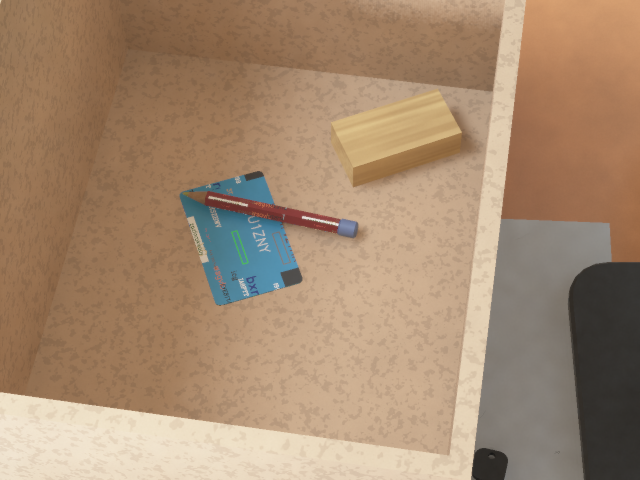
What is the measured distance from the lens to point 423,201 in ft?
3.030

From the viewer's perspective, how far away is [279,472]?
2.003 ft

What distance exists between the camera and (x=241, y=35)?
0.963 m

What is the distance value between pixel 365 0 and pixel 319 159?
0.103m

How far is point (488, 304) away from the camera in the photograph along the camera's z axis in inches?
24.86

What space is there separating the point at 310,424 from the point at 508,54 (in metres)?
0.252

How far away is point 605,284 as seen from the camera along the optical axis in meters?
0.881

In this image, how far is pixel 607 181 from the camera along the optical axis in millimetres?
935

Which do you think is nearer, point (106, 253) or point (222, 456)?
point (222, 456)

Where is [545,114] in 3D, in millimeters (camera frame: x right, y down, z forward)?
(144, -80, 964)

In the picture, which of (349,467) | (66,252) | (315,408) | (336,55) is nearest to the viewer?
(349,467)

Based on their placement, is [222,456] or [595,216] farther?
[595,216]

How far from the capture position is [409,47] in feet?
3.106

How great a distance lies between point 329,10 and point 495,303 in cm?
20.9

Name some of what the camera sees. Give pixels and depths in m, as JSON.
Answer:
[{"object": "block", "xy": [395, 137], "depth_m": 0.925}, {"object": "card", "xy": [240, 243], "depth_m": 0.908}]

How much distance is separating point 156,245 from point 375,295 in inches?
5.37

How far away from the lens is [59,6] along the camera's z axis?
2.709ft

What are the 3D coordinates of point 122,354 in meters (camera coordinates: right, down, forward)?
(-0.114, 0.066, 0.868)
